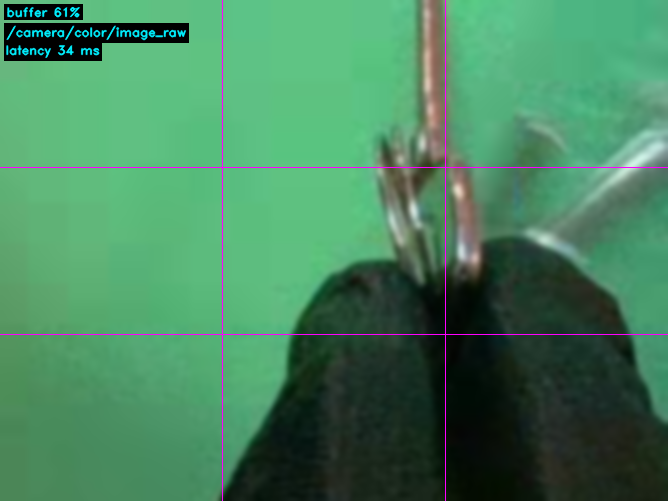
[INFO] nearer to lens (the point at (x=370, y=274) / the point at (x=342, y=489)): the point at (x=342, y=489)
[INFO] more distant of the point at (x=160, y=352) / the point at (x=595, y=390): the point at (x=160, y=352)
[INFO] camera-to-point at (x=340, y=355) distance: 7.8 centimeters
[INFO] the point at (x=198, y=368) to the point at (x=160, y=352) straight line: 0.8 centimeters
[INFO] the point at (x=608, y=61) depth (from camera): 11.9 centimeters
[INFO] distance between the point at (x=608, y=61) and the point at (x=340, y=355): 6.0 centimeters
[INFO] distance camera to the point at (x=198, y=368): 14.4 centimeters
